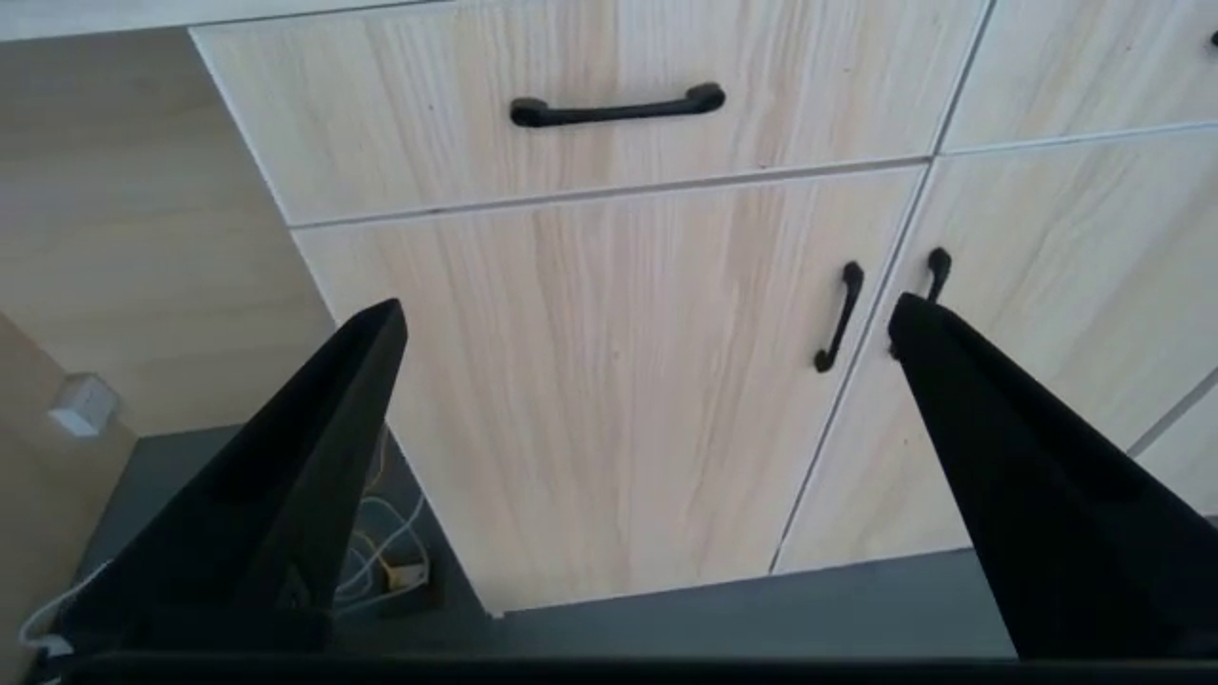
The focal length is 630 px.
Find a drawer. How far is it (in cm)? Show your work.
Location: (370, 94)
Edge pixels: (240, 127), (965, 52)
Size in pixels = √((965 - 240)² + (127 - 52)²) = 729 px
Physical size ≈ 45.4 cm
Distance = focal length · physical size / size in pixels = 630 · 45.4 / 729 = 39.2 cm
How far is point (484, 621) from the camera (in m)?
1.030
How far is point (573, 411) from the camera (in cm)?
67.2
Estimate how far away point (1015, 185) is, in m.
0.514
